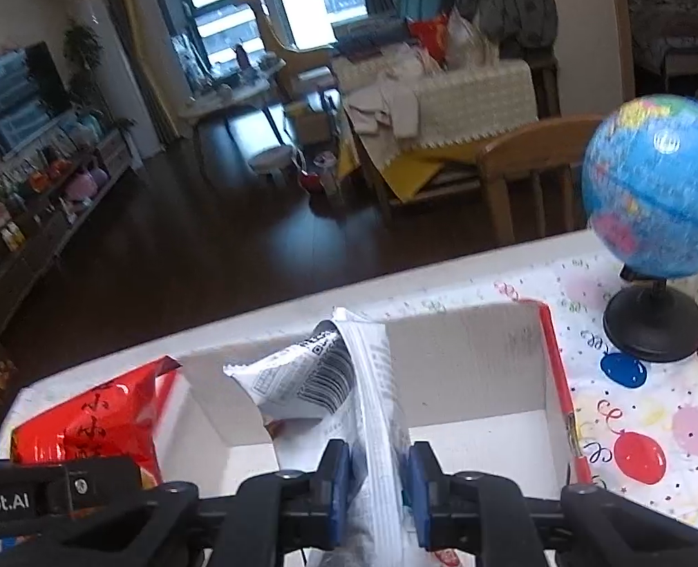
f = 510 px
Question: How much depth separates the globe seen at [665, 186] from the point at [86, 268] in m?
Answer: 2.54 m.

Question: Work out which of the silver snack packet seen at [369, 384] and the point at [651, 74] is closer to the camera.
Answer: The silver snack packet seen at [369, 384].

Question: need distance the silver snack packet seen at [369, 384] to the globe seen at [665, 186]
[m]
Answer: 0.25 m.

